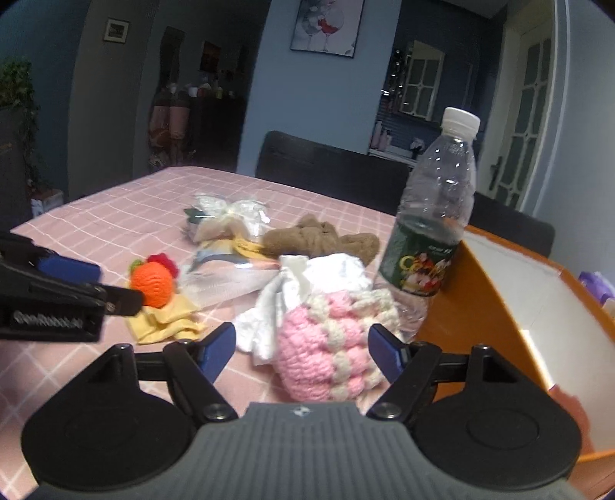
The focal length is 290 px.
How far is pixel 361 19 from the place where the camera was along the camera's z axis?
1359 mm

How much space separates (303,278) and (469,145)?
0.561 feet

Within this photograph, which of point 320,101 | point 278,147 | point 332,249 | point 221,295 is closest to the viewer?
point 221,295

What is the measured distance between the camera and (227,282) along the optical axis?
0.266m

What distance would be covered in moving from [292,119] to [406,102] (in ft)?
3.374

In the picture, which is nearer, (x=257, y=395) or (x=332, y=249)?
(x=257, y=395)

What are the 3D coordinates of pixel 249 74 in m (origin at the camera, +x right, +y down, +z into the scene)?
(-0.756, -2.648, 3.391)

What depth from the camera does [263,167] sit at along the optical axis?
2.414 feet

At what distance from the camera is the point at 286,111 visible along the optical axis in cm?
177.8

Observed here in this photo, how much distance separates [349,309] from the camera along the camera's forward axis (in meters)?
0.186

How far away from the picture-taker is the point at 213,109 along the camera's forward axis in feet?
8.984

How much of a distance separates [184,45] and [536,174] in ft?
10.517

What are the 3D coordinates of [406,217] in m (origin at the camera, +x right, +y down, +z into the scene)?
(0.083, -0.036, 0.221)

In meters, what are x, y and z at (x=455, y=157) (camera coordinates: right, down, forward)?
(0.119, -0.081, 0.191)

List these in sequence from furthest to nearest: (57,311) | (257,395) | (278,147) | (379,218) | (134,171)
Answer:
(134,171) > (278,147) > (379,218) > (257,395) > (57,311)

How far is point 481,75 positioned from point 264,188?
2245mm

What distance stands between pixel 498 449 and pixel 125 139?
113.39 inches

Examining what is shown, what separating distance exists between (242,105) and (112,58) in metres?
1.941

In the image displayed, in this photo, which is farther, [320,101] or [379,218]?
[320,101]

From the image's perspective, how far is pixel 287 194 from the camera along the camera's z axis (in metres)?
0.621

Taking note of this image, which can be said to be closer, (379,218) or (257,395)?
(257,395)

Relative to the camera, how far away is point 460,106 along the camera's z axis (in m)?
1.873

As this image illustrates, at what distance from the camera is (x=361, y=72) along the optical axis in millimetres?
1544
